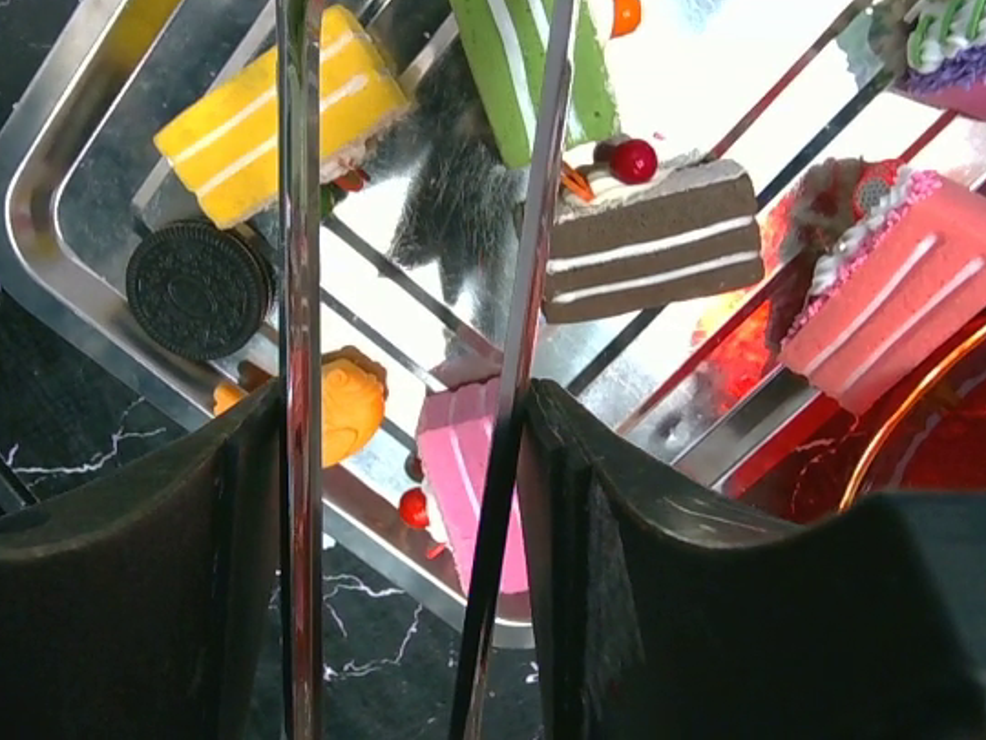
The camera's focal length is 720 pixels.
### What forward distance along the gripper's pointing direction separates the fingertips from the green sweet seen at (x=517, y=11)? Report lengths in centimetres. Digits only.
9.2

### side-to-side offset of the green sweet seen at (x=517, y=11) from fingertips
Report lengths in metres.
0.028 to the right

